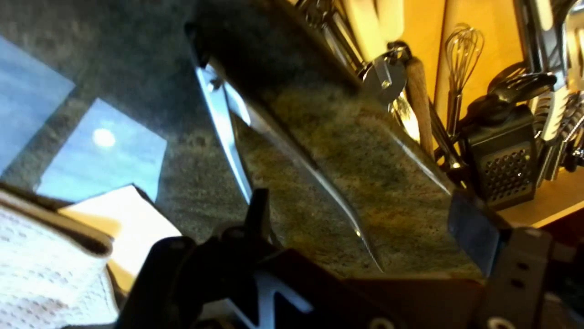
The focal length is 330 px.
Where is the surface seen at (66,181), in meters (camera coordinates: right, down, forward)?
(-0.226, 0.016, 0.333)

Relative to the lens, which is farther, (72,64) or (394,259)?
(394,259)

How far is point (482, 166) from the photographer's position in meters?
0.486

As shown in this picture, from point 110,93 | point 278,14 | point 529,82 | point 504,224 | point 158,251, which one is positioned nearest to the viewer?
point 158,251

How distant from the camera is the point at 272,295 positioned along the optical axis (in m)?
0.095

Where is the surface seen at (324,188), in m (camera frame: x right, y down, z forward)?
(0.031, 0.023, 0.340)

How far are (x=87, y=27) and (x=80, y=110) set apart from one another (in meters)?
0.075

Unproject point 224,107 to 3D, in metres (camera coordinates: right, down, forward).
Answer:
(-0.054, -0.045, 0.256)

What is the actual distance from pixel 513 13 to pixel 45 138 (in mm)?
508

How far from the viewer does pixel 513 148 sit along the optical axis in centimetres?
47.3

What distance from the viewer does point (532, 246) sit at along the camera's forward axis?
0.355 feet

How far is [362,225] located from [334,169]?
98 mm

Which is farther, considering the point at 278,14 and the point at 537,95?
the point at 537,95

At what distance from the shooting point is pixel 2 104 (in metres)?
0.269

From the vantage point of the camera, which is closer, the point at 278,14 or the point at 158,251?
the point at 158,251

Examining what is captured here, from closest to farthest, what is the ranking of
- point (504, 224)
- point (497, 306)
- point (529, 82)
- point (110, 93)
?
point (497, 306), point (504, 224), point (110, 93), point (529, 82)

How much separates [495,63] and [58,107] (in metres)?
0.479

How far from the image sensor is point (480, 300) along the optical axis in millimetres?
76

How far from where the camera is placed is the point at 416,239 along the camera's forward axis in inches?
16.19

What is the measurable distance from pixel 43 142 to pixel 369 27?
0.325 meters

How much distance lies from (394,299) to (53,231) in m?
0.393

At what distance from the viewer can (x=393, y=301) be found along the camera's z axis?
86 mm

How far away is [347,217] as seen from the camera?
37.5 centimetres
